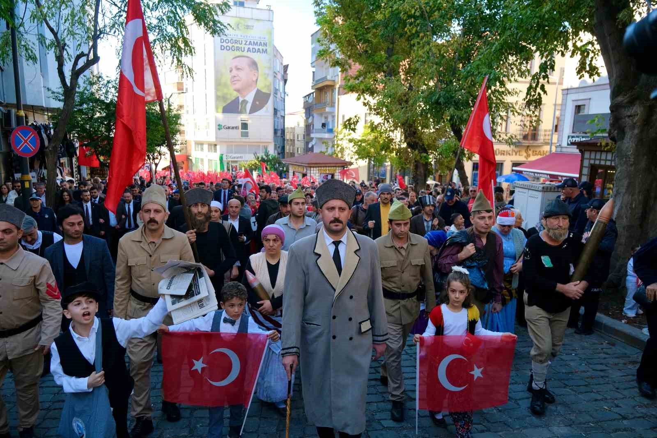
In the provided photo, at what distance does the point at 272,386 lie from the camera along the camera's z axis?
468 cm

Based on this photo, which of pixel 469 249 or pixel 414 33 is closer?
pixel 469 249

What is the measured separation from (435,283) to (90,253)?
3.81m

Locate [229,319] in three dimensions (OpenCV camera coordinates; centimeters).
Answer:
(-91, 92, 425)

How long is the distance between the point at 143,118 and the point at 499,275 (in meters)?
4.20

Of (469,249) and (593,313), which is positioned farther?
(593,313)

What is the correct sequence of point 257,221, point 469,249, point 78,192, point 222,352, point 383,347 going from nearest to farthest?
point 383,347 < point 222,352 < point 469,249 < point 257,221 < point 78,192

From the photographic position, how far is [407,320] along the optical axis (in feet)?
15.6

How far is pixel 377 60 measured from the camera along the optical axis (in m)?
19.9

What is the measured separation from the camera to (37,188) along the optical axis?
1225 cm

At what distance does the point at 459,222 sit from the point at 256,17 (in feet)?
225

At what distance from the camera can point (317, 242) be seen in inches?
136

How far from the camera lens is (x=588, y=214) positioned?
735 centimetres

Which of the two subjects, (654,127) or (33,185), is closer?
(654,127)

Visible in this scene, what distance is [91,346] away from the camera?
338 centimetres

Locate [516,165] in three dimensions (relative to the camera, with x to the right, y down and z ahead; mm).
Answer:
(15668, -4425, 38781)

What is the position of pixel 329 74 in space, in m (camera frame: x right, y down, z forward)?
(0.17, -16.80, 54.25)

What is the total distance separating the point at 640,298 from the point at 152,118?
21650mm

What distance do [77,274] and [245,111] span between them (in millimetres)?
68206

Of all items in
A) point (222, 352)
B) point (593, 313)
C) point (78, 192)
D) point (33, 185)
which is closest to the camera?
point (222, 352)

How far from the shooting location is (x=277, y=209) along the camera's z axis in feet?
31.3

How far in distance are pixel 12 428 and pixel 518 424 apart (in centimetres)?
473

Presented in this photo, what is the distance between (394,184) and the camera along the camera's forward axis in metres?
25.0
